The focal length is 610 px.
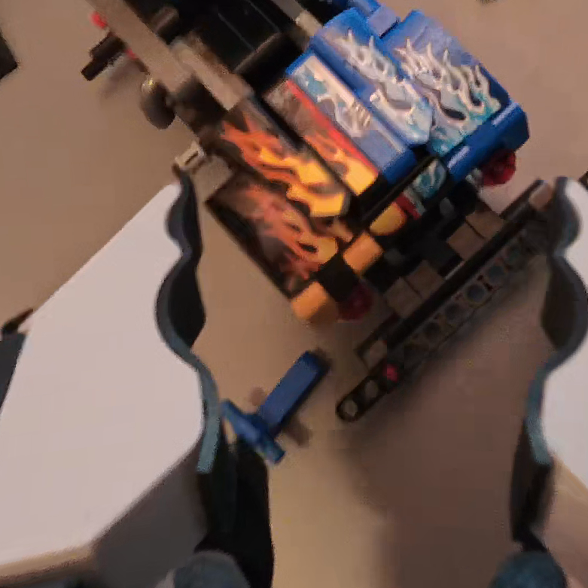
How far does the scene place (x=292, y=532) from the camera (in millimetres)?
188

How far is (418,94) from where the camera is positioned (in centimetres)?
13.2

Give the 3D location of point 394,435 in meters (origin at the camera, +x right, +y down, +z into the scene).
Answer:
(0.032, 0.042, 0.183)

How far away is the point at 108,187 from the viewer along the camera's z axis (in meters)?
0.229

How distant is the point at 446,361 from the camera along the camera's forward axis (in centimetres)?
18.2

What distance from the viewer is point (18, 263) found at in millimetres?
234

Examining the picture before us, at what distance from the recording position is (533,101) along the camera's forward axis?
18.6cm

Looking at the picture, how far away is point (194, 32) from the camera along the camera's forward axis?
0.156 m

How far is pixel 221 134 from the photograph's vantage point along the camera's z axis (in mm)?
145

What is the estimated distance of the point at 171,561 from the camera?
7.5 centimetres
